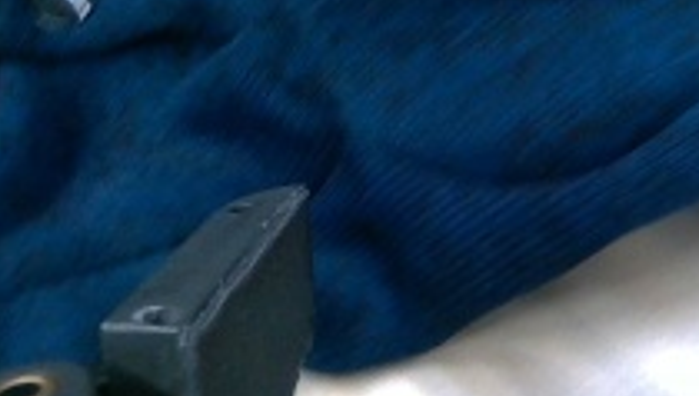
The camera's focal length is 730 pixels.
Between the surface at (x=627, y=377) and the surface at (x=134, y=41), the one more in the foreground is the surface at (x=627, y=377).
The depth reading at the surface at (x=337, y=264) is 5.1 inches.
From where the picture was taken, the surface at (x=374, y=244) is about 5.2 inches away.
